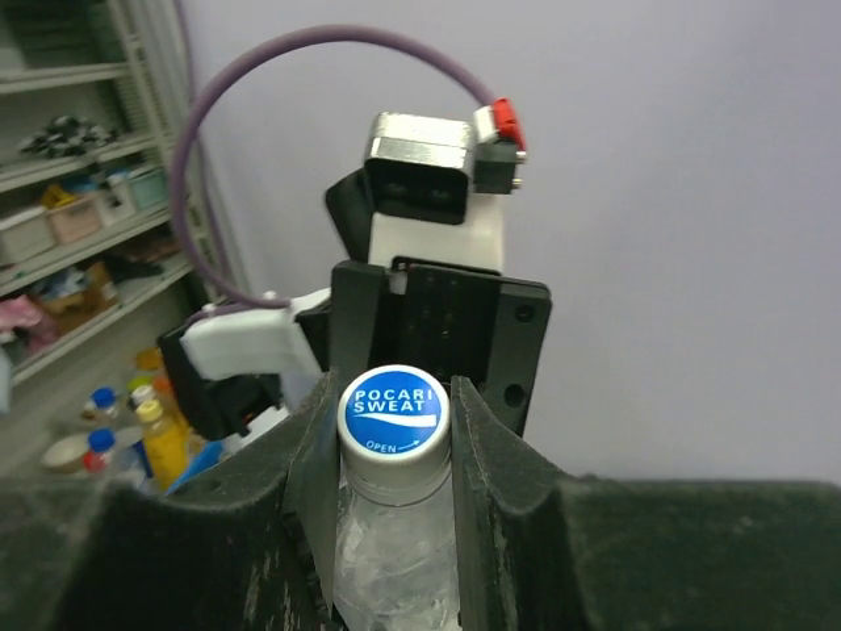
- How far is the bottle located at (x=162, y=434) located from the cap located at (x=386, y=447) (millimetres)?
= 779
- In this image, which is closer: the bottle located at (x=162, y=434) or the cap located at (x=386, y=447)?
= cap
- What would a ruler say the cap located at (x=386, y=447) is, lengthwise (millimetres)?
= 35
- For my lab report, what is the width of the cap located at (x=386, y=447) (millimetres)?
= 21
